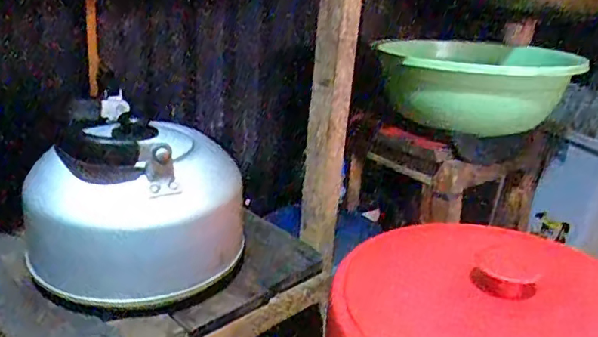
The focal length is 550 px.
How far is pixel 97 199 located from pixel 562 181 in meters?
0.849

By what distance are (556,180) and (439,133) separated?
0.267m

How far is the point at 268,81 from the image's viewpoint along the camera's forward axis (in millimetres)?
656

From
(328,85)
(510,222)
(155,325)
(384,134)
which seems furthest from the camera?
(510,222)

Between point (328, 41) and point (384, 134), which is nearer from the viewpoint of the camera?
point (328, 41)

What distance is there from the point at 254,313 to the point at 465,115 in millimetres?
500

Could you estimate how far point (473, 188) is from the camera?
940 mm

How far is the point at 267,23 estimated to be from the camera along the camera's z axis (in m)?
0.599

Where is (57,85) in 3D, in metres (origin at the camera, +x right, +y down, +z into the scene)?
(-0.253, -0.087, 0.579)

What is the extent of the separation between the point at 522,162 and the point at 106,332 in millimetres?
737

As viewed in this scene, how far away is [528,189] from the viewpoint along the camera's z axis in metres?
1.005

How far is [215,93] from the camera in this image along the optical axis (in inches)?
28.24

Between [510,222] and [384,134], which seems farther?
[510,222]

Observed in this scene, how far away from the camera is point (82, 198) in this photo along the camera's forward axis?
0.511 metres

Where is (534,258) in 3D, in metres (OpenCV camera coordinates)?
(0.299, 0.113, 0.700)

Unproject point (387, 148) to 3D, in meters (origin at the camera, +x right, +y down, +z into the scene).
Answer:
(0.155, -0.035, 0.964)

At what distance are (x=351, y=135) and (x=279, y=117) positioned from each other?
11.79 inches

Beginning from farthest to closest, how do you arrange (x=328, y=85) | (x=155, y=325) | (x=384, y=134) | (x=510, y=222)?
(x=510, y=222) → (x=384, y=134) → (x=328, y=85) → (x=155, y=325)

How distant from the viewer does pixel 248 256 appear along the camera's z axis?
644 millimetres

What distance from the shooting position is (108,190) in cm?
50.8

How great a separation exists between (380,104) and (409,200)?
176 millimetres

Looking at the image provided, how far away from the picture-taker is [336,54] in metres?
0.685

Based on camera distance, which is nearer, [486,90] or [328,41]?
[328,41]
